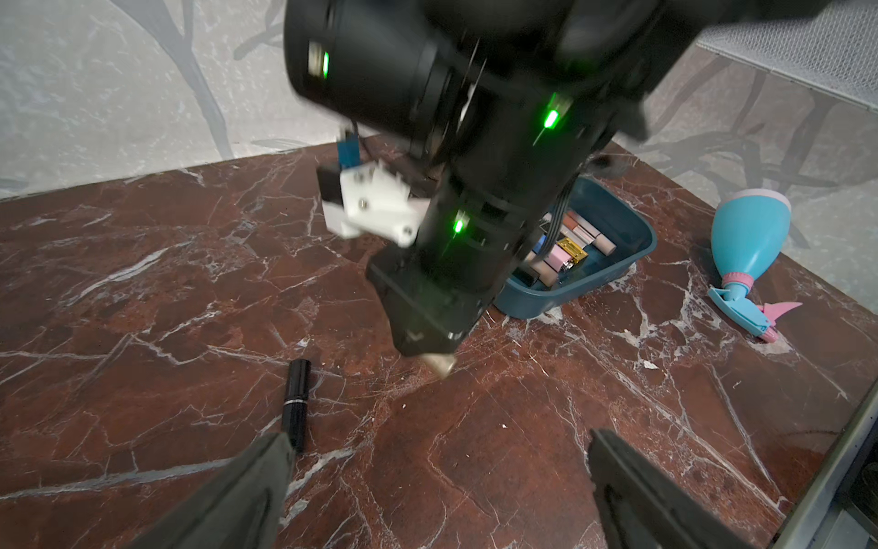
Depth-wise, along the approach, the dark teal storage box seen at (522, 302) lies in front of the fingers by 22 centimeters.
The lateral correction needed for the dark teal storage box seen at (522, 302) is to the right.
